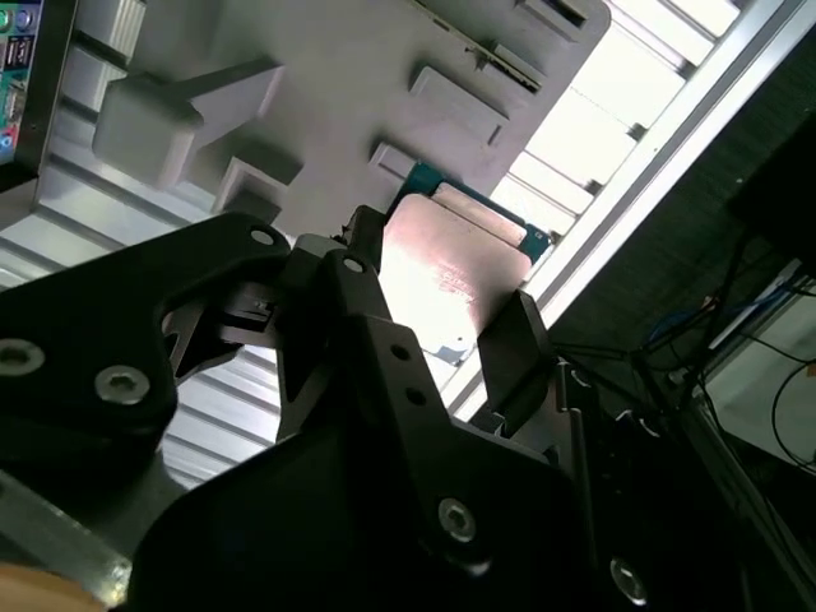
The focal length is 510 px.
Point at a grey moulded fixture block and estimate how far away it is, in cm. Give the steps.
Location: (460, 107)
Edges: (415, 80), (499, 134)
Span in pixels = sqrt((499 - 415)^2 + (134 - 80)^2) = 100 px
Real span: about 5.5 cm
Distance from the camera = focal length * real span / span in pixels = 510 * 5.5 / 100 = 28.1 cm
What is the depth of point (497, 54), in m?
0.254
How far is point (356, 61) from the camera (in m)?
0.279
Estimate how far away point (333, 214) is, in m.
0.325
